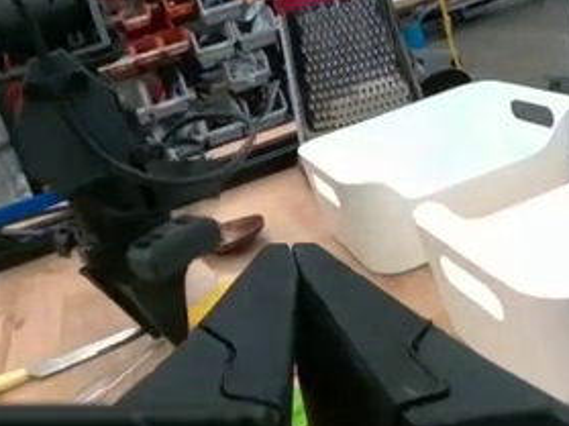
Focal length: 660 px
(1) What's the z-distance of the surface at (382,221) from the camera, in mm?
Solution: 492 millimeters.
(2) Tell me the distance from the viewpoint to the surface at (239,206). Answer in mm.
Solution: 723 millimeters.
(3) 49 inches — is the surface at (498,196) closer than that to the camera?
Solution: Yes.
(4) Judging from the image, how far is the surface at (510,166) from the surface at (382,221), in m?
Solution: 0.102 meters.
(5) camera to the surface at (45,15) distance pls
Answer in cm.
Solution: 40.3 centimeters.
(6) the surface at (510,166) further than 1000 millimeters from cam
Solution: No.
